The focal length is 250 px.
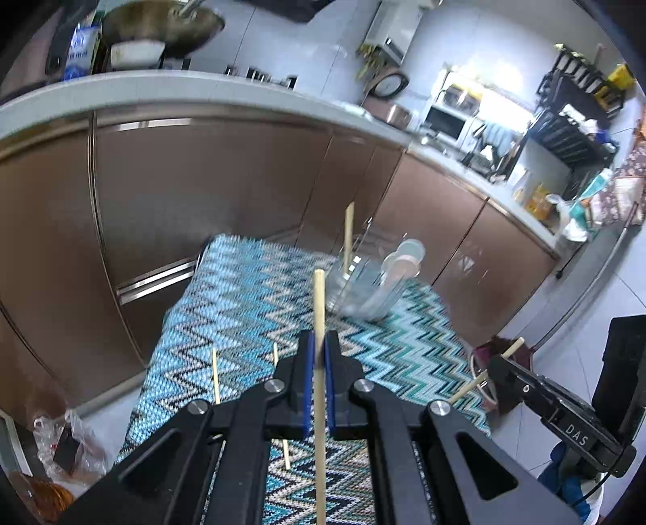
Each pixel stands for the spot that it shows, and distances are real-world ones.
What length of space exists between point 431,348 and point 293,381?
468 mm

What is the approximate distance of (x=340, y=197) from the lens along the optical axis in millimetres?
857

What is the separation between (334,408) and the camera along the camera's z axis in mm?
76

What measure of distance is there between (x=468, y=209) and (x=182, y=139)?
1082mm

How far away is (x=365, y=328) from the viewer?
458 mm

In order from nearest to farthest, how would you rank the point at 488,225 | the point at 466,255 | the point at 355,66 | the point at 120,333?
the point at 120,333 → the point at 488,225 → the point at 466,255 → the point at 355,66

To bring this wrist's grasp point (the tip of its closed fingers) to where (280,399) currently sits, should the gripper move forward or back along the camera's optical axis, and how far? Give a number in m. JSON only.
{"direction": "back", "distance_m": 0.054}

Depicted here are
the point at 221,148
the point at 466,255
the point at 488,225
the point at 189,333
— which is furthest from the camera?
the point at 466,255

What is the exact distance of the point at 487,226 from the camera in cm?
90.4

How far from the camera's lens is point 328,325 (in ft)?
1.422

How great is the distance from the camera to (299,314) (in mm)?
434

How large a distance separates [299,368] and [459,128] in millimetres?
1690

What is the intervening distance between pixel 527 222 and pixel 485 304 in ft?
1.478

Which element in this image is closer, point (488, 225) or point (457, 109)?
point (488, 225)

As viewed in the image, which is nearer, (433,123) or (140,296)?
(140,296)

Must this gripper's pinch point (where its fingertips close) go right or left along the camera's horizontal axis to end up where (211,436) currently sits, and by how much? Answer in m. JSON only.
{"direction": "left", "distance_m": 0.035}

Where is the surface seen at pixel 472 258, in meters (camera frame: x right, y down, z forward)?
(0.708, -0.062, 0.997)

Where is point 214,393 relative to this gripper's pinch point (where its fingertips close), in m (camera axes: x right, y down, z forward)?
(-0.138, 0.125, 0.145)

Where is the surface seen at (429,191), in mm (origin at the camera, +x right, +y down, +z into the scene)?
(507, -373, 1023)

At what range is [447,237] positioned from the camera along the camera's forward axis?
1043mm

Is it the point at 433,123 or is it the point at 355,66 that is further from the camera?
the point at 433,123

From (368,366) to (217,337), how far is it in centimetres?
24.7

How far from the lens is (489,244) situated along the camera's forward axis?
92.3cm

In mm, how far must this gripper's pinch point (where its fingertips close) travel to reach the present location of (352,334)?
319

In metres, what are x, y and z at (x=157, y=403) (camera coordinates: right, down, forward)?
(-0.206, 0.167, 0.231)

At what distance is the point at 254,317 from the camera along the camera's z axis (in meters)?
0.397

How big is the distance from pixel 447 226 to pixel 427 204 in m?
0.140
